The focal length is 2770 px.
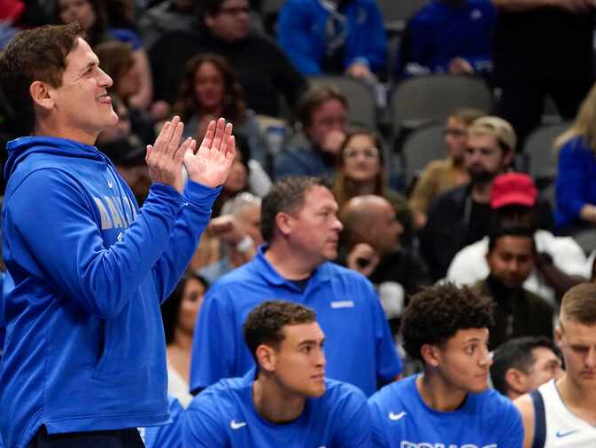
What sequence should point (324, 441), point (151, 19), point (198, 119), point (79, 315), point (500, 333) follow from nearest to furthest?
point (79, 315) → point (324, 441) → point (500, 333) → point (198, 119) → point (151, 19)

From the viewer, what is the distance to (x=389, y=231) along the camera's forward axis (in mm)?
14220

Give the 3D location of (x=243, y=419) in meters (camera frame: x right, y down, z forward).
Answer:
(-0.20, 0.71, 10.09)

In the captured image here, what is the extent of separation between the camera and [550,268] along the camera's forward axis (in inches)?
581

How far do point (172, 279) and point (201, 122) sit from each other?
10.8 meters

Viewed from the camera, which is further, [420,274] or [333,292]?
[420,274]

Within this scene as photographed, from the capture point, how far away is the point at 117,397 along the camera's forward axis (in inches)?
241

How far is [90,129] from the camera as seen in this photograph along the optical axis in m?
6.48

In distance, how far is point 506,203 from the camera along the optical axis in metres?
15.5

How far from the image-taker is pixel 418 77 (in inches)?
796

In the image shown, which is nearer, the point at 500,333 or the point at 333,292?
the point at 333,292

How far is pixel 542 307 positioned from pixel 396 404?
365 centimetres

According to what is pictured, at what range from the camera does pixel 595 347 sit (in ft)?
34.0

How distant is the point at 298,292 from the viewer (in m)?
11.5

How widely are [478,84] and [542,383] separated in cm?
846

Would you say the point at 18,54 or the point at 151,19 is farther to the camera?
the point at 151,19

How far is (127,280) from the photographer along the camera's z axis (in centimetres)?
598

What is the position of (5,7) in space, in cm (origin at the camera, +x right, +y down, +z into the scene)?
(-222, -164, 2103)

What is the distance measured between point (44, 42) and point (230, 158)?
53 centimetres

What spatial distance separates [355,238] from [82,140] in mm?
7755

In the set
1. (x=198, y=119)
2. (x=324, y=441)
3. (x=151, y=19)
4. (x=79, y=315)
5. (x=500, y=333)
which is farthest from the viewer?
(x=151, y=19)

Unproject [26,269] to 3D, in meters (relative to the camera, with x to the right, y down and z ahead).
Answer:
(-0.61, 0.10, 6.20)

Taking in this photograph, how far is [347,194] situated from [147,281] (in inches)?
373
